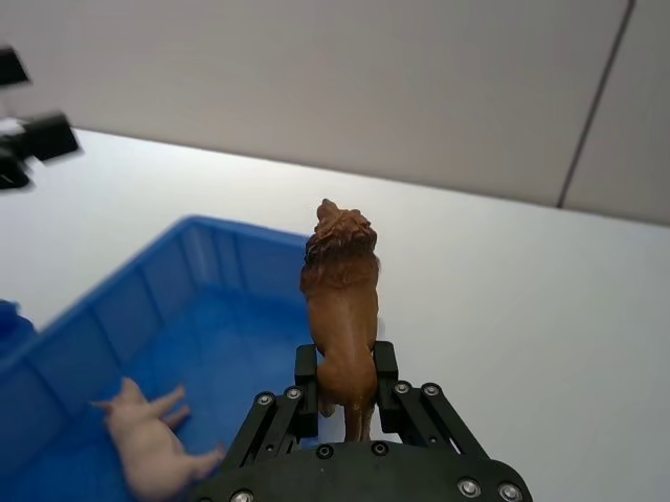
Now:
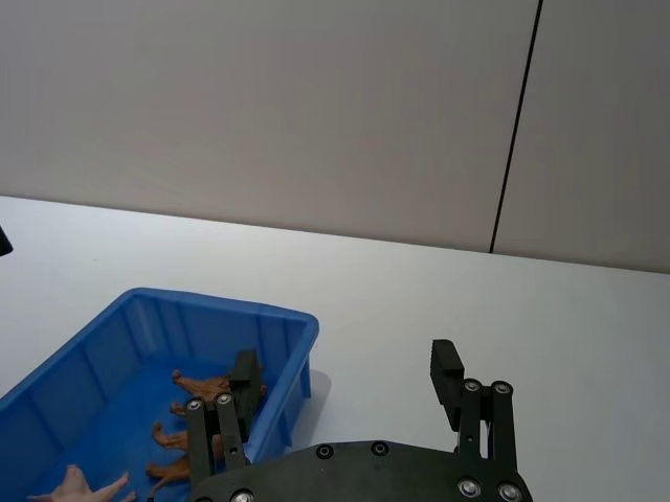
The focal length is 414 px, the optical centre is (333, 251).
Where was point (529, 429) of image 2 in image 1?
[593, 390]
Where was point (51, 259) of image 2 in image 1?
[111, 188]
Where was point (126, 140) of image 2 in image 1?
[183, 71]
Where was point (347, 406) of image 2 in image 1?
[398, 349]
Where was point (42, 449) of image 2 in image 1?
[105, 359]
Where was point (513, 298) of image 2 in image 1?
[583, 256]
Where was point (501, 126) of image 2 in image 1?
[594, 61]
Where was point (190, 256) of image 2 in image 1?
[243, 192]
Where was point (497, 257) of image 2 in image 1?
[568, 212]
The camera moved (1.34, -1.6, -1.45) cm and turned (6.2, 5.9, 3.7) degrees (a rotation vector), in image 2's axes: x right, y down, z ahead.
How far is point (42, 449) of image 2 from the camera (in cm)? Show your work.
In image 1: (105, 359)
Lens distortion: small
With the camera's turn undone = (105, 359) rotated by (-6.2, -5.9, -3.7) degrees = (45, 435)
Parallax in y = 435 − 449 = -14 px
Pixels from centre = 435 − 251 = 184 px
Depth = (focal length × move down − pixels from centre × move ahead) ÷ parallax = (414 × (-1.6) − 184 × (-1.45)) ÷ (-14) = (-662.4 − (-266.8)) ÷ (-14) = -395.6 ÷ (-14) = 28.3 cm
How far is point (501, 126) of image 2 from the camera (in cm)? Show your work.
In image 1: (594, 61)
Lens distortion: small
With the camera's turn undone = (594, 61) rotated by (-6.2, -5.9, -3.7) degrees = (519, 108)
Parallax in x = 519 − 501 = 18 px
Pixels from centre = 519 − 333 = 186 px
Depth = (focal length × move right − pixels from centre × move ahead) ÷ parallax = (414 × 1.34 − 186 × (-1.45)) ÷ 18 = (554.76 − (-269.7)) ÷ 18 = 824.46 ÷ 18 = 45.8 cm
